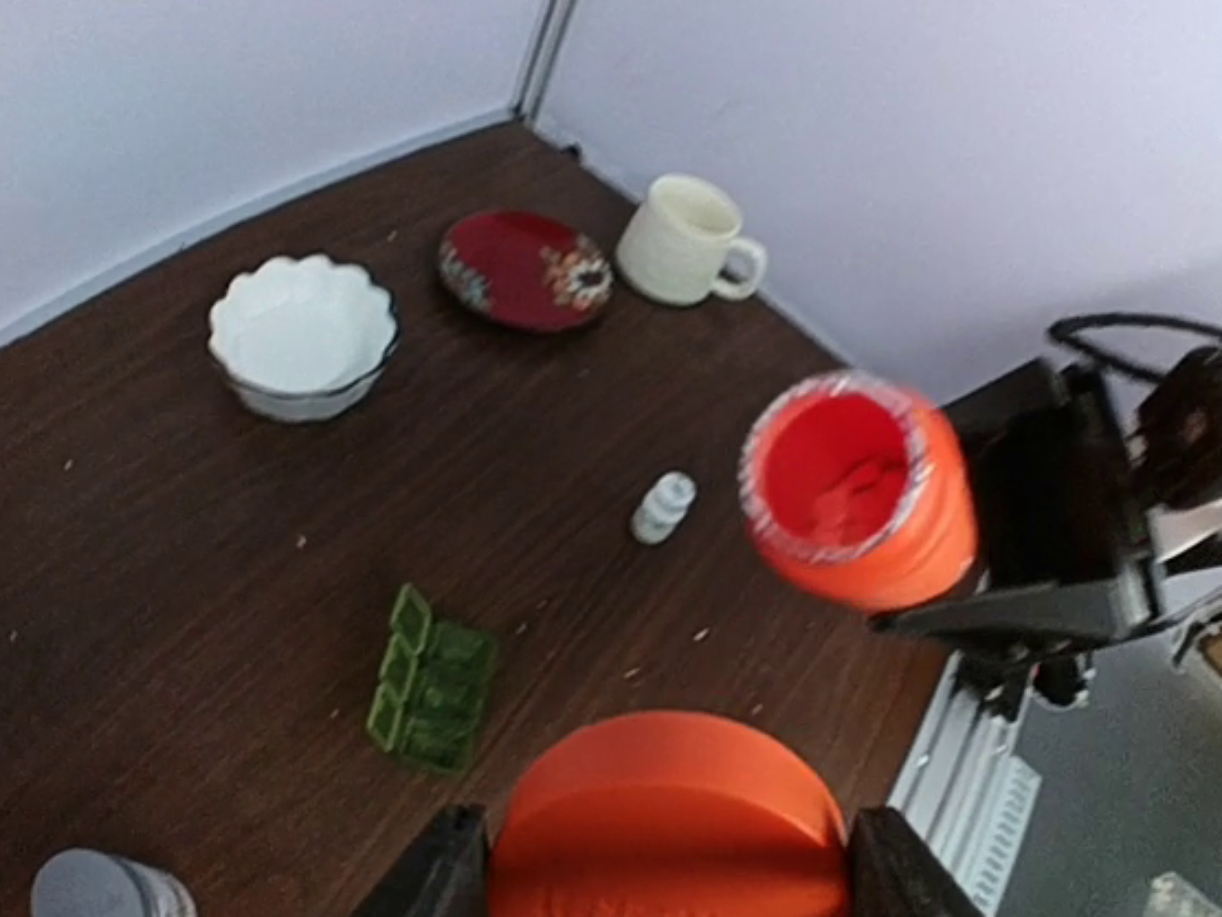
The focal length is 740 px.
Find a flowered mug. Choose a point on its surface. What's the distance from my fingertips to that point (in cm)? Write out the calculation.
Where the fingertips would meet: at (667, 851), depth ≈ 9.3 cm
Flowered mug: at (680, 236), depth ≈ 63.2 cm
Forward = object depth − fingertip depth = 63.2 − 9.3 = 53.9 cm
Right of the fingertips ≈ 1.7 cm
Down from the fingertips ≈ -25.6 cm
Straight-line distance = √(forward² + right² + down²) = √(53.9² + 1.7² + (-25.6)²) = 59.7 cm
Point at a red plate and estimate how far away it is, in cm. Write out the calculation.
Pixel: (519, 269)
Opposite edges: (442, 242), (607, 297)
Apparent size = √((607 − 442)² + (297 − 242)²) = 174 px
Physical size ≈ 15.4 cm
Depth = focal length × physical size ÷ apparent size = 740 × 15.4 ÷ 174 = 65.5 cm
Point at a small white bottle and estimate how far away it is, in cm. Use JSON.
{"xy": [667, 500], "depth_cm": 49.5}
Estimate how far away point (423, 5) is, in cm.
59.2
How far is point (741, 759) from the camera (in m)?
0.090
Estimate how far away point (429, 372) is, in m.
0.543
